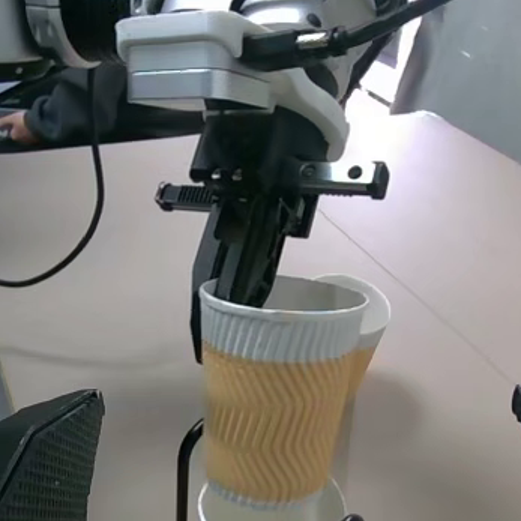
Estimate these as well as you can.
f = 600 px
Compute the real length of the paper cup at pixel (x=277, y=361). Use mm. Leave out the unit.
103

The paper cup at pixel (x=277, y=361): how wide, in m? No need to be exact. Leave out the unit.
0.06

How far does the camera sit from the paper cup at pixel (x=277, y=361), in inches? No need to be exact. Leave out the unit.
9

